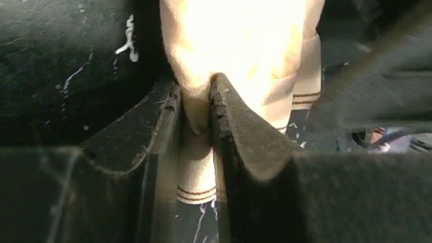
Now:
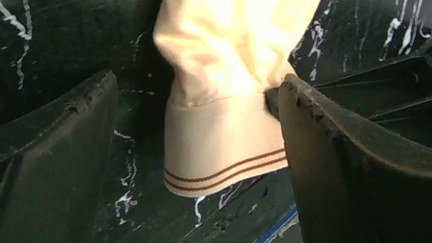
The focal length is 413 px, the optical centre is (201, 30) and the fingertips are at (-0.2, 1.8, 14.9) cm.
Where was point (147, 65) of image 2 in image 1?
[80, 116]
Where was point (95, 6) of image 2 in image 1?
[2, 42]
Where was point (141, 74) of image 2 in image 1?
[74, 128]
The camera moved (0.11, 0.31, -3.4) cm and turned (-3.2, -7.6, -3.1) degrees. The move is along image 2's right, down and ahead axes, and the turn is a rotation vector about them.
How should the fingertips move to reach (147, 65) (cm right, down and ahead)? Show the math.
Same point in image 1: (80, 116)
Lens distortion: small
With the camera's turn undone = (80, 116) rotated by (3.2, 7.6, 3.1) degrees = (135, 85)
Shift in y = 85 - 65 = 20 px
Pixels from centre = 85 - 30 = 55 px
Depth = (focal length * move down - pixels from centre * move ahead) / shift = (413 * 0.31 - 55 * (-3.4)) / 20 = (128.03 - (-187)) / 20 = 315.03 / 20 = 15.8 cm
Right of the camera = (x - centre x) * depth / focal length = (147 - 201) * 15.8 / 413 = -2.1 cm
Down from the camera = (y - centre y) * depth / focal length = (65 - 30) * 15.8 / 413 = 1.3 cm
From the fingertips = (right, down, depth) - fingertips = (-2.1, 1.3, 15.8) - (-0.2, 1.8, 14.9) = (-1.9, -0.5, 0.9) cm
Would the fingertips close on that exact spot? maybe
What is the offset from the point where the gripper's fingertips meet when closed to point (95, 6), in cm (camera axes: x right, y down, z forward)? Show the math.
Same point in image 1: (2, 42)
Lens distortion: small
With the camera's turn undone = (2, 42) rotated by (3.2, 7.6, 3.1) degrees = (66, 10)
Shift in x = 66 - 95 = -29 px
Pixels from centre = 66 - 201 = -135 px
Depth = (focal length * move right - pixels from centre * move ahead) / shift = (413 * 0.11 - (-135) * (-3.4)) / (-29) = (45.43 - 459) / (-29) = -413.57 / (-29) = 14.3 cm
Right of the camera = (x - centre x) * depth / focal length = (95 - 201) * 14.3 / 413 = -3.7 cm
Down from the camera = (y - centre y) * depth / focal length = (6 - 30) * 14.3 / 413 = -0.8 cm
From the fingertips = (right, down, depth) - fingertips = (-3.7, -0.8, 14.3) - (-0.2, 1.8, 14.9) = (-3.5, -2.6, -0.6) cm
Would the fingertips close on that exact spot? no
